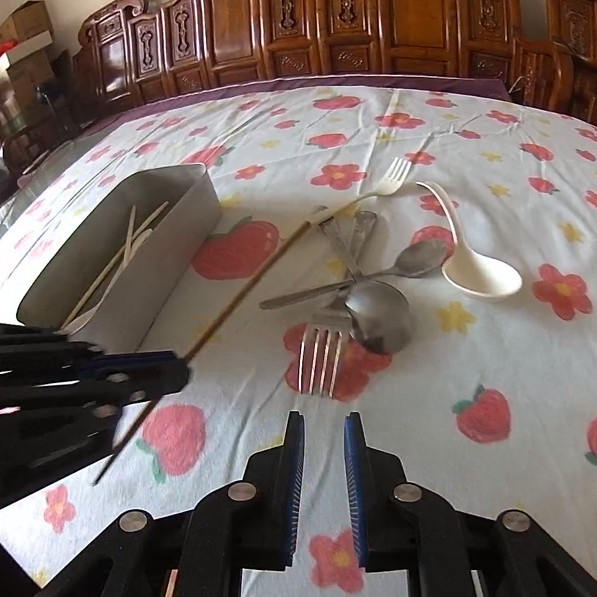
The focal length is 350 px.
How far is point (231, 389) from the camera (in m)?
0.215
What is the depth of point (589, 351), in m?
0.195
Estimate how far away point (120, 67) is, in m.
1.122
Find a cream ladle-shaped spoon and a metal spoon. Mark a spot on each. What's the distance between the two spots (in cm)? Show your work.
Cream ladle-shaped spoon: at (483, 278), depth ≈ 23.7 cm
Metal spoon: at (381, 314), depth ≈ 21.9 cm
Difference in the image plane ≈ 8.5 cm
Depth difference = 23.7 − 21.9 = 1.8 cm
Total distance = √(difference in the image plane² + depth difference²) = √(8.5² + 1.8²) = 8.7 cm
